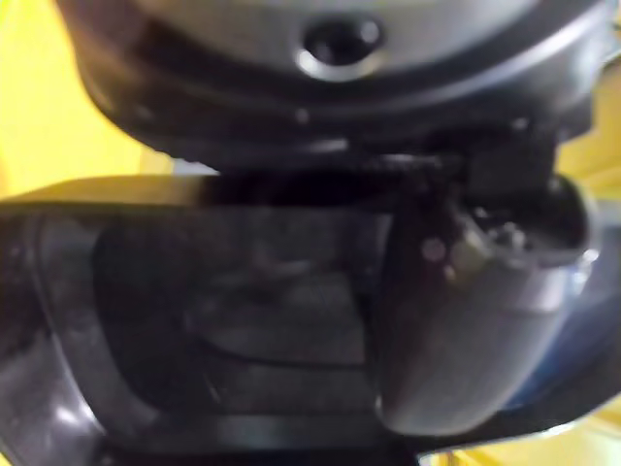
the point at 571,336 vs the point at 306,248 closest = point at 306,248
lens-to-point at 92,236 distance (cm) = 9
est. distance the point at 96,349 to the point at 92,236 (cm) = 5
lens-to-point at 61,249 distance (cm) = 9
spatial distance the point at 571,336 to the point at 61,249 (cm) = 21
the point at 253,229 distance from viewpoint (cm) = 9
the point at 96,349 depth from viewpoint (cm) = 11
line length the point at 306,248 to the point at 289,221 (cm) = 1
